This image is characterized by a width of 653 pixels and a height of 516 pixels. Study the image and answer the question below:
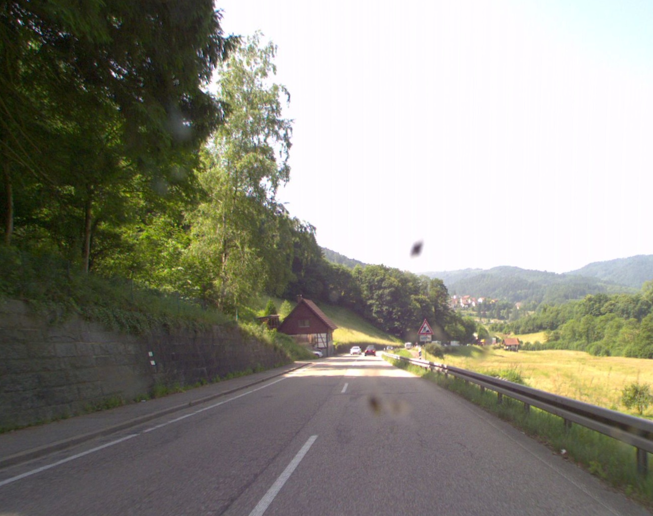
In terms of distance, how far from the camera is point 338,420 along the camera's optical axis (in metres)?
9.59

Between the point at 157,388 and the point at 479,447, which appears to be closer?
the point at 479,447

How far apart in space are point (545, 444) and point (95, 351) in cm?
1055

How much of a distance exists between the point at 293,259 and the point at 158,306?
76.5ft

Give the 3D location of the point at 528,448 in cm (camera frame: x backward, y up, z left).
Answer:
(-633, -265, -290)

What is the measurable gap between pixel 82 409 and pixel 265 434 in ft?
16.7

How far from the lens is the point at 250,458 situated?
648 cm

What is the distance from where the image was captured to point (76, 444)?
8127mm

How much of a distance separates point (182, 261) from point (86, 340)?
26.2 m

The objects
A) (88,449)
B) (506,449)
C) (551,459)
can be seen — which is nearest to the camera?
(551,459)

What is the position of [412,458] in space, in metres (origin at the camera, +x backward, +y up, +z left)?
(-6.12, -2.64, -1.16)

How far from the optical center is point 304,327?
70.4 m

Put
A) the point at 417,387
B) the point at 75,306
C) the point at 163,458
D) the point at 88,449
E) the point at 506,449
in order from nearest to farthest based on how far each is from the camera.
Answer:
1. the point at 506,449
2. the point at 163,458
3. the point at 88,449
4. the point at 75,306
5. the point at 417,387

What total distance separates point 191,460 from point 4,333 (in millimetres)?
5263

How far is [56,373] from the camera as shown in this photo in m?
10.7

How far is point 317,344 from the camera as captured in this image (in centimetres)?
6987

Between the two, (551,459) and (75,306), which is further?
(75,306)

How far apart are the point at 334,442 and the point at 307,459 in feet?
3.32

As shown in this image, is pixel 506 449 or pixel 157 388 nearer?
pixel 506 449

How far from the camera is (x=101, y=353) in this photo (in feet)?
41.3

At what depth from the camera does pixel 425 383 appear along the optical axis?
18.2m

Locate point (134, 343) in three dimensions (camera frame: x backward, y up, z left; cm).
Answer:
(-1434, -244, 532)

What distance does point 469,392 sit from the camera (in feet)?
41.7
